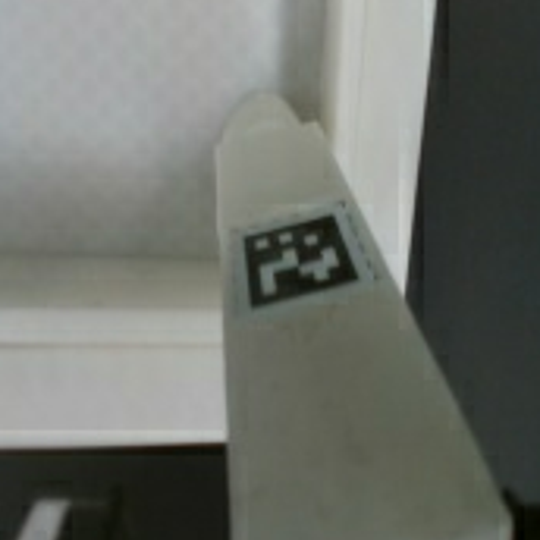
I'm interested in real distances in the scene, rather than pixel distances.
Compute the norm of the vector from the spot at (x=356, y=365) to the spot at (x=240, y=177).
Straight line: 2.4 inches.
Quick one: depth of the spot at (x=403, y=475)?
It's about 2.5 inches away.
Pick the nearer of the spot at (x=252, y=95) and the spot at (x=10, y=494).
The spot at (x=252, y=95) is nearer the lens.
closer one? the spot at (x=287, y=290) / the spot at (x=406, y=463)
Should be the spot at (x=406, y=463).
